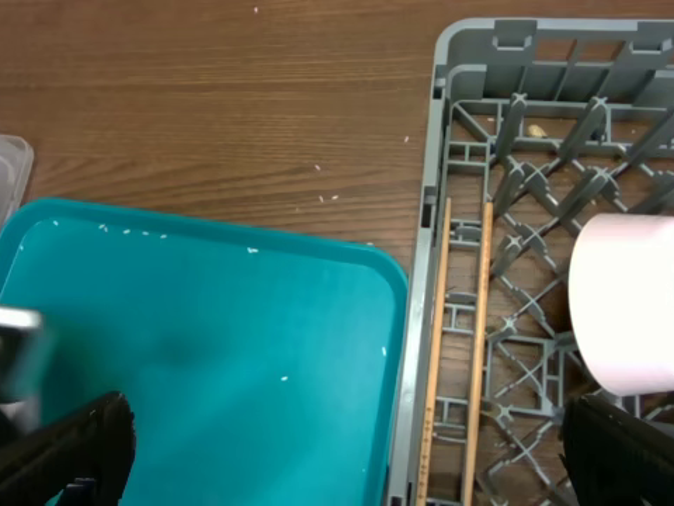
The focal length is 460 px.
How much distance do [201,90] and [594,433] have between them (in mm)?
489

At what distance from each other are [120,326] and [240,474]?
173mm

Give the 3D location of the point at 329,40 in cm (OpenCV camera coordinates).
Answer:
(-0.8, -22.1, 47.2)

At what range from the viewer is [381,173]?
0.420 m

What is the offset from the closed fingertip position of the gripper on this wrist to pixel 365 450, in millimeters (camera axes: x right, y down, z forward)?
(20, 119, 260)

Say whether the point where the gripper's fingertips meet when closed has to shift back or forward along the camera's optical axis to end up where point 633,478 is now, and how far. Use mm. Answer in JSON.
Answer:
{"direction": "back", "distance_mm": 22}

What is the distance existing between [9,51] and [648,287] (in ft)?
2.278

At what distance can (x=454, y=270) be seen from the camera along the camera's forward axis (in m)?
0.378

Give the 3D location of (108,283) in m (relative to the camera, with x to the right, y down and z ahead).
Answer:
(-0.216, 0.029, 0.436)

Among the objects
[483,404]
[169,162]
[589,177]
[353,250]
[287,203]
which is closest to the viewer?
[589,177]

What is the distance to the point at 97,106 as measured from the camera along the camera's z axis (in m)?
0.504

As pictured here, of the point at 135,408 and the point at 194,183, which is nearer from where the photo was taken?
the point at 135,408

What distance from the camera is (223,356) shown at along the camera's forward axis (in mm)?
396

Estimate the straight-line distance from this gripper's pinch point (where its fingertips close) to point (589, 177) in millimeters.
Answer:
274

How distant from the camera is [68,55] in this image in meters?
0.533

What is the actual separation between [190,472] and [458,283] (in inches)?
10.59

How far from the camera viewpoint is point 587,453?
0.085 m

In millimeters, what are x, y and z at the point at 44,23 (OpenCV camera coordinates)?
(-355, -278, 555)

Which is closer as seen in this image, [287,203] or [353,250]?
[353,250]

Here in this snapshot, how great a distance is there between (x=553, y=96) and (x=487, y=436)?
28.3 cm

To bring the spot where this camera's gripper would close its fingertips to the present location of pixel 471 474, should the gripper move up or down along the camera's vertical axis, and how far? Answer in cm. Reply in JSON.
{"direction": "down", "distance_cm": 11.8}

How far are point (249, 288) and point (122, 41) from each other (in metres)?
0.341

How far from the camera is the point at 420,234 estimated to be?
29.1cm

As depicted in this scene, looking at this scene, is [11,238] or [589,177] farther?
[11,238]

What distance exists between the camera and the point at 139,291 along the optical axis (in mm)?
428

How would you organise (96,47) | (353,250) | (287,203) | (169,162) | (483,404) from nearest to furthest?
(483,404) → (353,250) → (287,203) → (169,162) → (96,47)

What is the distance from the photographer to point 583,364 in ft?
1.090
